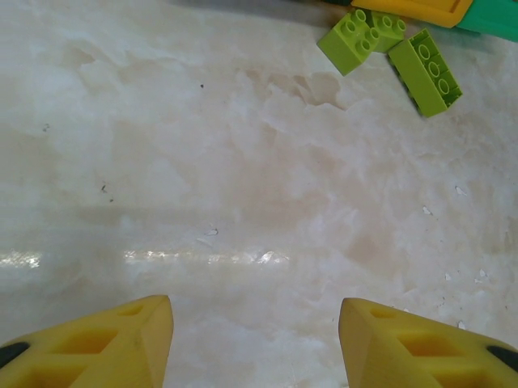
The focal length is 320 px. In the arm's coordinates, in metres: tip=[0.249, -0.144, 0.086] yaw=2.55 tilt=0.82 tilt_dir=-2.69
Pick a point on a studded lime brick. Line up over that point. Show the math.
Studded lime brick: at (391, 27)
Spot straight below the gripper: (184, 294)
Gap right in the image: about 0.141 m
Gap up in the image: about 0.195 m
Image right, in the arm's axes = (cos(yaw), sin(yaw)) = (cos(2.55), sin(2.55)) = (-0.830, 0.558)
Image up, in the arm's axes = (-sin(yaw), cos(yaw)) = (-0.558, -0.830)
Move = gap right * image right + gap up * image up = 0.141 * (-0.830, 0.558) + 0.195 * (-0.558, -0.830) = (-0.226, -0.083) m
Goal = tip + move = (0.249, -0.144) + (-0.226, -0.083) = (0.023, -0.227) m
Distance to move = sqrt((-0.226)^2 + (-0.083)^2) = 0.241 m
Lined up before the move (within 0.02 m)? 0.241 >= 0.02, so no
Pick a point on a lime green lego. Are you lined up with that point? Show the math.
Lime green lego: at (416, 58)
Spot straight below the gripper: (184, 294)
Gap right in the image: about 0.164 m
Gap up in the image: about 0.174 m
Image right, in the arm's axes = (cos(yaw), sin(yaw)) = (cos(2.55), sin(2.55)) = (-0.830, 0.558)
Image up, in the arm's axes = (-sin(yaw), cos(yaw)) = (-0.558, -0.830)
Move = gap right * image right + gap up * image up = 0.164 * (-0.830, 0.558) + 0.174 * (-0.558, -0.830) = (-0.233, -0.053) m
Goal = tip + move = (0.249, -0.144) + (-0.233, -0.053) = (0.016, -0.197) m
Distance to move = sqrt((-0.233)^2 + (-0.053)^2) = 0.239 m
Lined up (within 0.02 m)? 0.239 >= 0.02, so no
